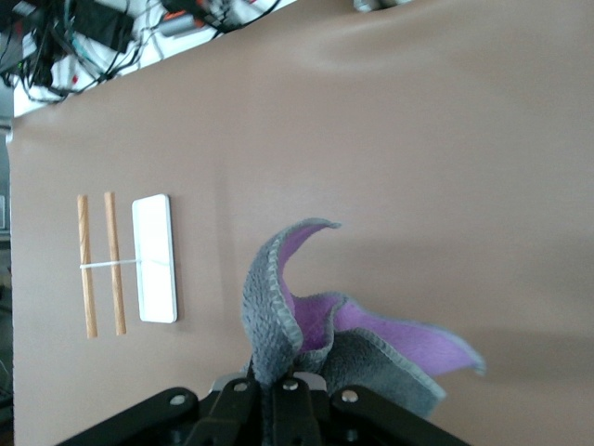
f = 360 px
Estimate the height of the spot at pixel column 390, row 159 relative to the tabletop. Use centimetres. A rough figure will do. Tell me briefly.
The spot at pixel column 390, row 159 is 0 centimetres above the tabletop.

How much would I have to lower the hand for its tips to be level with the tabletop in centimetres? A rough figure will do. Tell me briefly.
The tool tip's height over the tabletop is 31 centimetres.

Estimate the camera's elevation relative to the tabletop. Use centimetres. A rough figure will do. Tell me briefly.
The camera is 44 centimetres above the tabletop.

